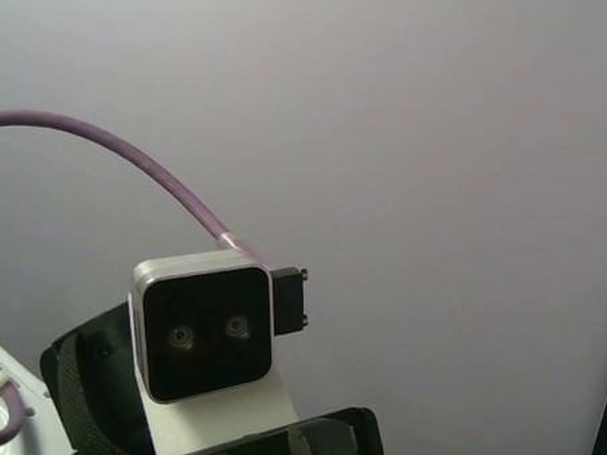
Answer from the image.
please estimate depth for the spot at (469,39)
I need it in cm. Looks like 64 cm.
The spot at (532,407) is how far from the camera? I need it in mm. 823 mm or so.
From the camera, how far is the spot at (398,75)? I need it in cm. It's about 63 cm away.
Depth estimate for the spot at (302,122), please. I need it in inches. Around 25 in.
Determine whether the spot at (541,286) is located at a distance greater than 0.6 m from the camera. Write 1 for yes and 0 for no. 1
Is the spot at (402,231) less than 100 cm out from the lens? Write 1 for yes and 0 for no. 1
